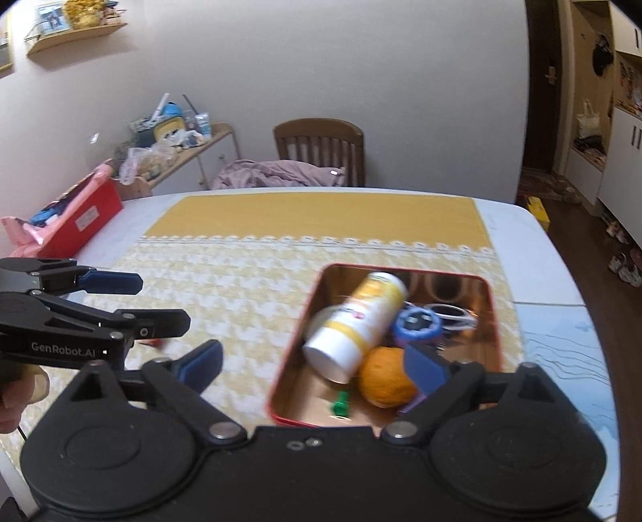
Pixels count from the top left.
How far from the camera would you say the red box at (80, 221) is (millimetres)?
608 millimetres.
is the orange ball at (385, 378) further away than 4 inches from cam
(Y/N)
Y.
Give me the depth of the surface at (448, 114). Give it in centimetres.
101.7 centimetres.
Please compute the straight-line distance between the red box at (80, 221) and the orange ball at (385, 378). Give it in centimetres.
82.4 centimetres.
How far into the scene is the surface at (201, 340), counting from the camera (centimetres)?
34.1 centimetres.
